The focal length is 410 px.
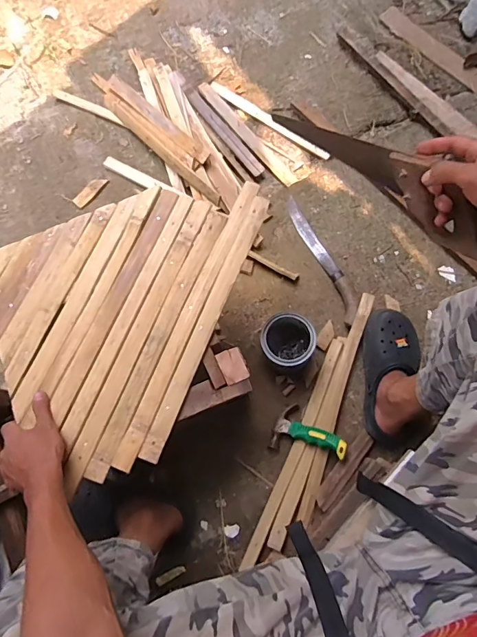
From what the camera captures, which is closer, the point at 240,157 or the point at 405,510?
the point at 405,510

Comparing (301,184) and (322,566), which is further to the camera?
(301,184)

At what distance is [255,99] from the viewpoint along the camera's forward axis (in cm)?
113.0

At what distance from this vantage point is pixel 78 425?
0.61 m

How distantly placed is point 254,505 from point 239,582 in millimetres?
367

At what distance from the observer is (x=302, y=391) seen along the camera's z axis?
2.979 feet

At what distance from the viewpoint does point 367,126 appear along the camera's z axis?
1090mm

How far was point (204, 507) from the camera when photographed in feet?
2.79

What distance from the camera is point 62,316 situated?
25.84 inches

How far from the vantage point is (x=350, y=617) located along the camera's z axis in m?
0.46

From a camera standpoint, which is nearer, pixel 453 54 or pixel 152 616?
pixel 152 616

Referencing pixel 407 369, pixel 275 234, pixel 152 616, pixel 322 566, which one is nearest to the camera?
pixel 152 616

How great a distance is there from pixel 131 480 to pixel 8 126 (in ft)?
3.27

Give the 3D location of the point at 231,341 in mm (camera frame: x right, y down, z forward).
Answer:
(-15, 53, 951)

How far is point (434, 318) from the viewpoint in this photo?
713 mm

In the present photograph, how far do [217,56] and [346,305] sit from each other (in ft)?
2.63

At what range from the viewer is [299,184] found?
1.05 metres

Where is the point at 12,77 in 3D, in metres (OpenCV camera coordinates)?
(-0.642, -0.685, 1.176)

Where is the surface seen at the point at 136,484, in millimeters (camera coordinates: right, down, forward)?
(-208, 339, 843)

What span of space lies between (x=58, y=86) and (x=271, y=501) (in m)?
1.20

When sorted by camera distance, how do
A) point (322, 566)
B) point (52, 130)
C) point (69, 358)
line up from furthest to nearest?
1. point (52, 130)
2. point (69, 358)
3. point (322, 566)

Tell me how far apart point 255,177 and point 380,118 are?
366 millimetres

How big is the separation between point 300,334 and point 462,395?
0.42m
